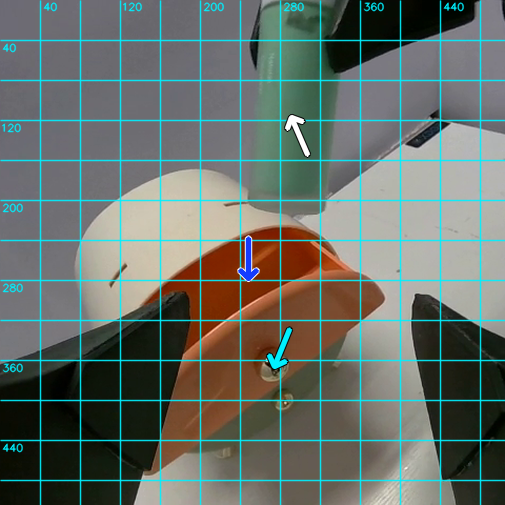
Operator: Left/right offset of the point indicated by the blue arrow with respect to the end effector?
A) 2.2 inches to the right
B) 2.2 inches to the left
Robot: B)
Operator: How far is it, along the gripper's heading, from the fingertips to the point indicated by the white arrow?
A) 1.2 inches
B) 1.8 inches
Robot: B)
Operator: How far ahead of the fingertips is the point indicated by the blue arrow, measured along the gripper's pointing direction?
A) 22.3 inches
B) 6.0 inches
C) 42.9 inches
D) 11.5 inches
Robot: B)
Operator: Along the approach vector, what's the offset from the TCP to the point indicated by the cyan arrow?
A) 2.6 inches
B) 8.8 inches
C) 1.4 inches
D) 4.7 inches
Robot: C)
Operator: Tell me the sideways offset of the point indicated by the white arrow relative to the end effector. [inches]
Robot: 0.1 inches to the left.
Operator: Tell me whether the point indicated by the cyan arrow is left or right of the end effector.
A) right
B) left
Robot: B)
